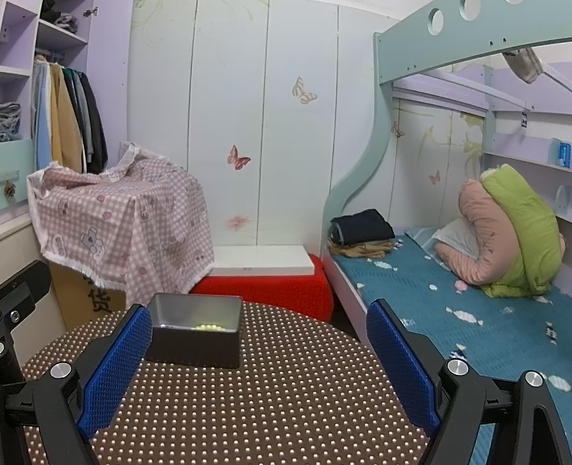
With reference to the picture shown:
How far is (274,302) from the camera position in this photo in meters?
1.468

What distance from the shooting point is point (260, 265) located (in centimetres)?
150.0

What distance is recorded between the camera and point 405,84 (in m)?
1.527

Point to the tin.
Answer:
[193, 342]

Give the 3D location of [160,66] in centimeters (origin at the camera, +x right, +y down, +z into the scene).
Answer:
(-66.3, -90.7, 135.3)

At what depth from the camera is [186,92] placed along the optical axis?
1.429 m

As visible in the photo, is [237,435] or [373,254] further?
[373,254]

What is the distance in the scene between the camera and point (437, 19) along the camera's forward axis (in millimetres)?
935

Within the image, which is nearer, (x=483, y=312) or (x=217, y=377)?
(x=217, y=377)

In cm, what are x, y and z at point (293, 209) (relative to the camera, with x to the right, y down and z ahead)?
(4.1, -13.0, 172.8)

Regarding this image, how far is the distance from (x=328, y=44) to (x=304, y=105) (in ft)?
1.325

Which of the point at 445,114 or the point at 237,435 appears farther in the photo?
the point at 445,114

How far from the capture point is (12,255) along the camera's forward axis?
68.2cm

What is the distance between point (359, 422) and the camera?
30.8 cm

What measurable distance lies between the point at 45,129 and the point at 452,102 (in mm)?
2223

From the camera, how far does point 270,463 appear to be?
249mm

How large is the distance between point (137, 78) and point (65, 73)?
457mm

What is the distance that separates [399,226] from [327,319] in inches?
30.27
